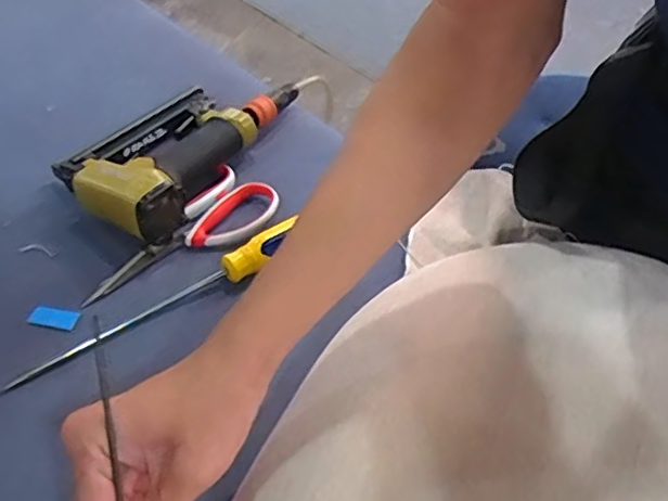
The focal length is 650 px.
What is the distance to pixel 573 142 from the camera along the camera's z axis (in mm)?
516

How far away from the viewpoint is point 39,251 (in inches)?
21.26

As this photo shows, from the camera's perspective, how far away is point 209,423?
32.3 centimetres

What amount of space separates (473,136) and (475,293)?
12.7 cm

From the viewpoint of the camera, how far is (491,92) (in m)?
0.361

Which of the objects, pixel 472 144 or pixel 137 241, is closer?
pixel 472 144

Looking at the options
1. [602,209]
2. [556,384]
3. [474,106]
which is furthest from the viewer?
[602,209]

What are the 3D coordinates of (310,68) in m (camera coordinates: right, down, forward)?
(-0.081, -0.632, 2.260)

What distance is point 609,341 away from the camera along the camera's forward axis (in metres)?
0.426

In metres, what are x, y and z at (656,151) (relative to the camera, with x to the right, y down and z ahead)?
(0.240, -0.074, 0.482)

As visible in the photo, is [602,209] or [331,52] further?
[331,52]

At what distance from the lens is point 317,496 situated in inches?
13.71

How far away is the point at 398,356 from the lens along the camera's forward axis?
41.3 centimetres

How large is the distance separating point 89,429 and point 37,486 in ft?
0.434

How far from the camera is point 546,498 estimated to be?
34.9 centimetres

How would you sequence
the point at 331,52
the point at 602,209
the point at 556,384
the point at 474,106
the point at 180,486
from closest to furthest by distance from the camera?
1. the point at 180,486
2. the point at 474,106
3. the point at 556,384
4. the point at 602,209
5. the point at 331,52

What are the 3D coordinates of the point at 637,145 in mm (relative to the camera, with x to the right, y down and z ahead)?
(229, -79, 490)

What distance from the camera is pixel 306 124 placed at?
69.3 cm

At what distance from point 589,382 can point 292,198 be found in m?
0.327

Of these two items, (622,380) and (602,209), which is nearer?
(622,380)

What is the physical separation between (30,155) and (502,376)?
0.490 metres

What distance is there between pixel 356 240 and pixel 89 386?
230mm

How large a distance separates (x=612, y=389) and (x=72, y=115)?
0.573 meters
